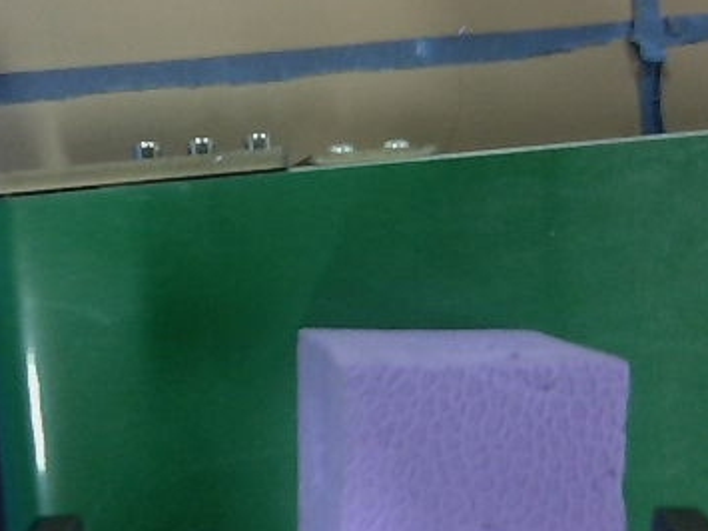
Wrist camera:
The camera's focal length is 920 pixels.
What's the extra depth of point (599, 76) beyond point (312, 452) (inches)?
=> The gap is 3.9 inches.
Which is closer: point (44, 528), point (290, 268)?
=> That's point (44, 528).
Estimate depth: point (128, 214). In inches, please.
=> That's 8.6 inches.
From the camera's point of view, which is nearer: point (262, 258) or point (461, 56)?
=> Point (262, 258) is the nearer one.
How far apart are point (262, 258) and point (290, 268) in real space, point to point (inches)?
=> ~0.3 inches
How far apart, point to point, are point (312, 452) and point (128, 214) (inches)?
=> About 2.8 inches, straight-line.
